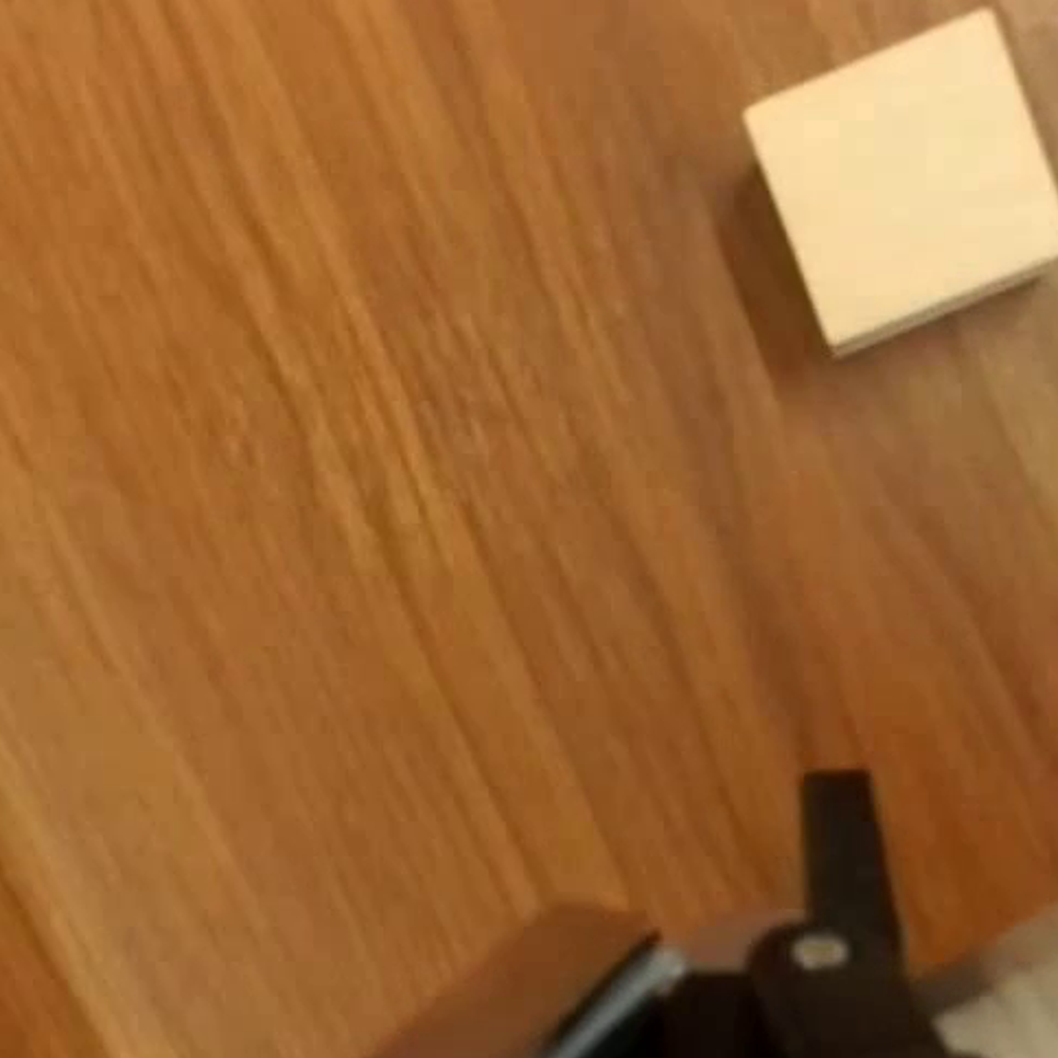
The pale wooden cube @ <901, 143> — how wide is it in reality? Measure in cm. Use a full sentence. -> The width of the pale wooden cube @ <901, 143> is 3.1 centimetres.
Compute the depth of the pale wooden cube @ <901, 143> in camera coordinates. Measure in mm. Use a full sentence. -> The estimated depth of the pale wooden cube @ <901, 143> from the camera is 189 millimetres.
